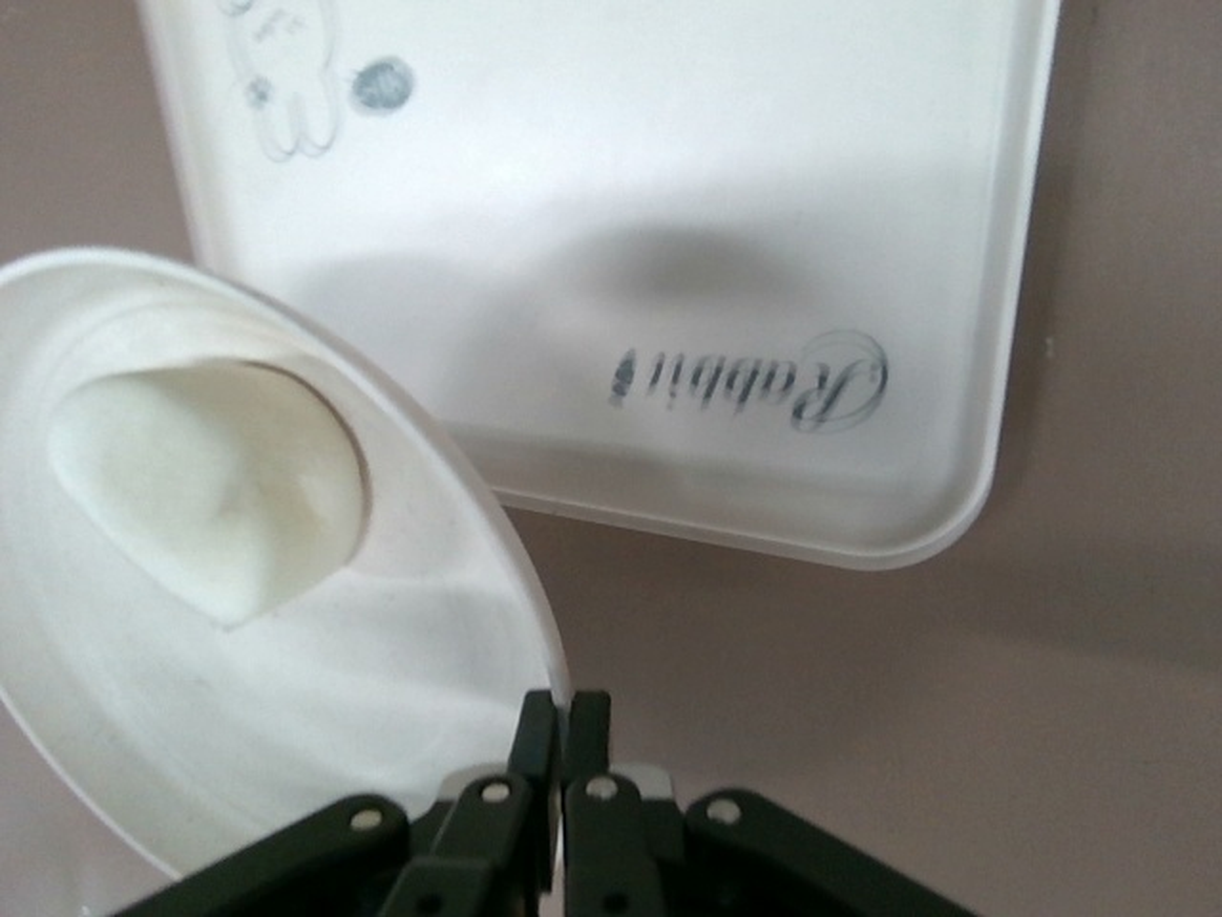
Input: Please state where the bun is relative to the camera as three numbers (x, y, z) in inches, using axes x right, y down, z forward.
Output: (-3.4, 0.2, 6.2)
